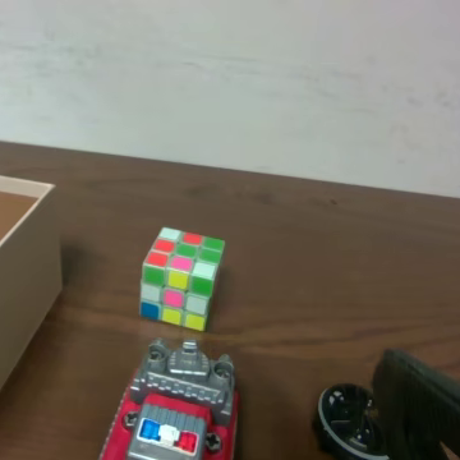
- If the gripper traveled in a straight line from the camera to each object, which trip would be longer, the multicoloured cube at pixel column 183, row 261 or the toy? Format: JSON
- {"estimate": "the multicoloured cube"}
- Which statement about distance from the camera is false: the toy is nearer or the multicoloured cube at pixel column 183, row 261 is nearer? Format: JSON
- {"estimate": "the multicoloured cube is nearer"}
